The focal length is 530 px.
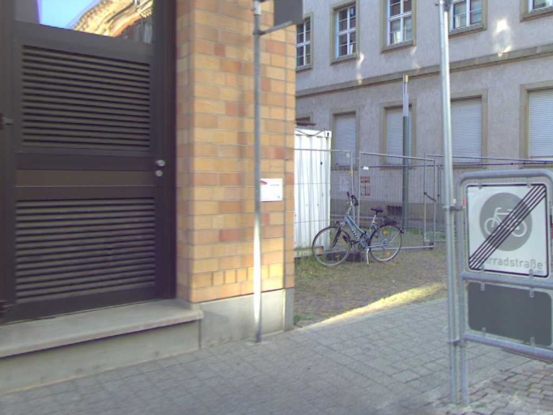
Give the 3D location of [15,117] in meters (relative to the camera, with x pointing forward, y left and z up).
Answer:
(4.23, 1.99, 0.67)

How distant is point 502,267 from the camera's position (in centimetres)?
861

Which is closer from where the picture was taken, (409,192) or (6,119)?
(6,119)

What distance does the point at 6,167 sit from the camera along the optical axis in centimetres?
421

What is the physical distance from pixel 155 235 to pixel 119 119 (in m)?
1.05

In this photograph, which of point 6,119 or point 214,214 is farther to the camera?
point 214,214

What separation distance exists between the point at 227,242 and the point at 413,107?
14662mm

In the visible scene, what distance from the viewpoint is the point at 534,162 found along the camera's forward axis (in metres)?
14.6

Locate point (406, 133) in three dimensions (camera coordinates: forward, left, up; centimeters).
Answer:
(1854, -469, 257)

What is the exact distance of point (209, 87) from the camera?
4755mm

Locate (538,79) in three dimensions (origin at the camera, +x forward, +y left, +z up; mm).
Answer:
(14440, -7572, 3537)

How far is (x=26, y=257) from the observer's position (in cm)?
435

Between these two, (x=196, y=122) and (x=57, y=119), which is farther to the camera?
(x=196, y=122)

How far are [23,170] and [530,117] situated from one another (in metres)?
14.3

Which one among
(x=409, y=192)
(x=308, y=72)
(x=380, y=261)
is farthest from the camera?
(x=308, y=72)

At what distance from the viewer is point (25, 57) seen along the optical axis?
420 cm

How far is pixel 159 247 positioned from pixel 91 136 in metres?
1.11

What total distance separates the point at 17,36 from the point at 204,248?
218 centimetres

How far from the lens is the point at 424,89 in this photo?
17718mm

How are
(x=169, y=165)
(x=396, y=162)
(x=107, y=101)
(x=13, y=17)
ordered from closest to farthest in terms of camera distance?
(x=13, y=17)
(x=107, y=101)
(x=169, y=165)
(x=396, y=162)

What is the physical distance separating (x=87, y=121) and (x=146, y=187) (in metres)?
0.73

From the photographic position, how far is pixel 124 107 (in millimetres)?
4685

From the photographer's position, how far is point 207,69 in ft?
15.5
